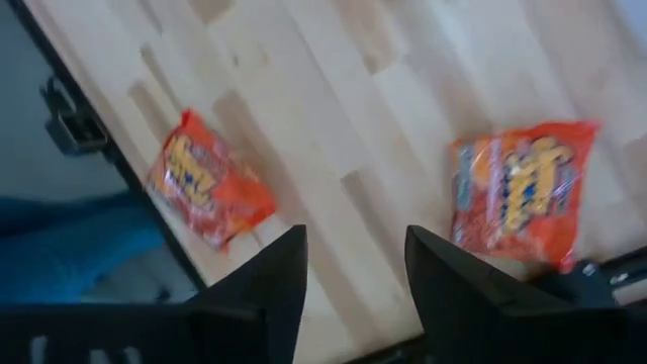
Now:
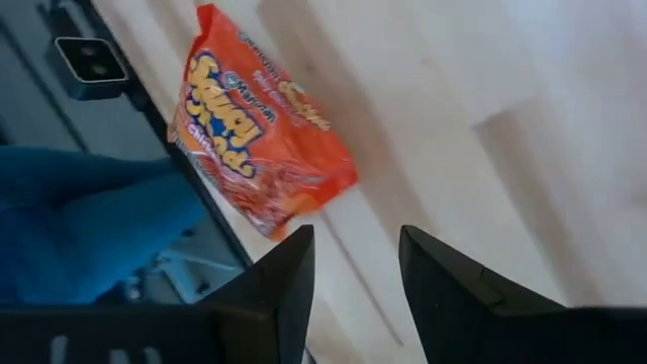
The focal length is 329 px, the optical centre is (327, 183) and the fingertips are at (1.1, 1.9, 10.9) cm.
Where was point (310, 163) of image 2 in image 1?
[248, 201]
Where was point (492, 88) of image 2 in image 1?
[348, 158]
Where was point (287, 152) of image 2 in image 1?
[234, 194]
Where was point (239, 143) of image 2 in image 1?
[202, 189]
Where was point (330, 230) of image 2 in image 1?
[258, 243]
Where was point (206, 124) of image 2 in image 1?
[180, 177]
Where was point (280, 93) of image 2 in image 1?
[229, 159]
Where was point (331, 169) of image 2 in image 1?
[260, 205]
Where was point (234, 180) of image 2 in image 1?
[196, 213]
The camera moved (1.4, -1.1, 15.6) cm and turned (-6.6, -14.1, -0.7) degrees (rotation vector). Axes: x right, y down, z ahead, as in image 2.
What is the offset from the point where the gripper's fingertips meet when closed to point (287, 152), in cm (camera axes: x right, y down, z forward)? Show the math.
In image 1: (234, 194)
Lens distortion: small
With the camera's turn undone = (234, 194) rotated by (6.6, 14.1, 0.7) degrees = (317, 156)
Disparity in x = 317 - 287 = 30 px
Pixels from centre = 317 - 327 = -10 px
Depth = (focal length × move right - pixels from centre × move ahead) / disparity = (329 × 1.4 - (-10) × 15.6) / 30 = (460.6 - (-156)) / 30 = 616.6 / 30 = 20.6 cm
Right of the camera = (x - centre x) × depth / focal length = (287 - 327) × 20.6 / 329 = -2.5 cm
Down from the camera = (y - centre y) × depth / focal length = (152 - 183) × 20.6 / 329 = -1.9 cm
From the fingertips = (right, down, depth) - fingertips = (-2.5, -1.9, 20.6) - (1.1, 1.9, 10.9) = (-3.6, -3.8, 9.7) cm
Between the fingers? no
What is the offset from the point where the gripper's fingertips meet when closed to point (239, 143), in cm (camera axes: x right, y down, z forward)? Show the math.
In image 1: (202, 189)
Lens distortion: small
With the camera's turn undone = (202, 189) rotated by (6.6, 14.1, 0.7) degrees = (288, 151)
Disparity in x = 288 - 239 = 49 px
Pixels from centre = 288 - 327 = -39 px
Depth = (focal length × move right - pixels from centre × move ahead) / disparity = (329 × 1.4 - (-39) × 15.6) / 49 = (460.6 - (-608.4)) / 49 = 1069 / 49 = 21.8 cm
Right of the camera = (x - centre x) × depth / focal length = (239 - 327) × 21.8 / 329 = -5.8 cm
Down from the camera = (y - centre y) × depth / focal length = (143 - 183) × 21.8 / 329 = -2.7 cm
From the fingertips = (right, down, depth) - fingertips = (-5.8, -2.7, 21.8) - (1.1, 1.9, 10.9) = (-6.9, -4.6, 10.9) cm
Between the fingers? no
